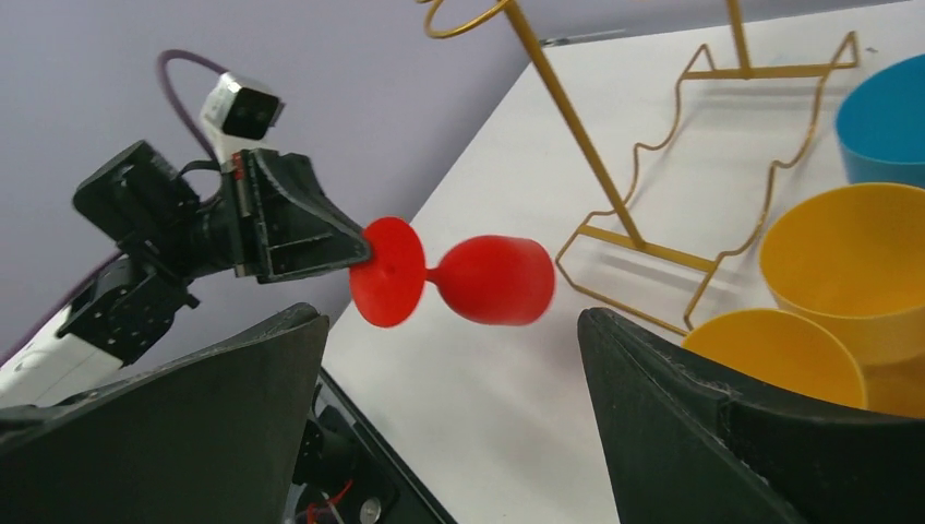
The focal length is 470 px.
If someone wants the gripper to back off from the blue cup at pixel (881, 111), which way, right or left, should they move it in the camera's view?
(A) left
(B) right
A
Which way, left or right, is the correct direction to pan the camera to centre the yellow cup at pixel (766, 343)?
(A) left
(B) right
B
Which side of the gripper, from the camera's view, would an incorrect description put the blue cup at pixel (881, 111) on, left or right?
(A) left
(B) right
A
